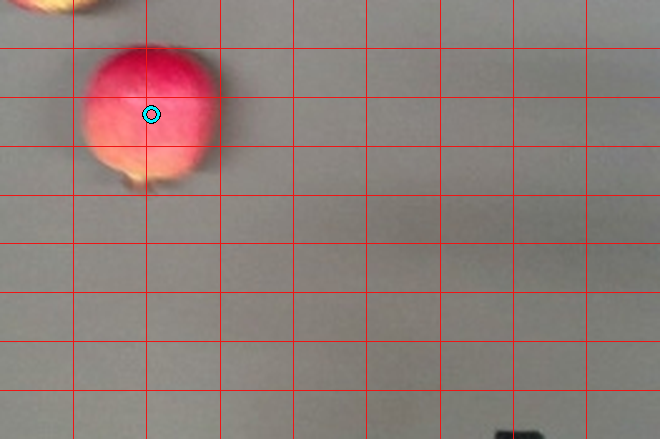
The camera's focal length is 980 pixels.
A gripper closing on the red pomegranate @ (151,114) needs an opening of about 7.8 centimeters.
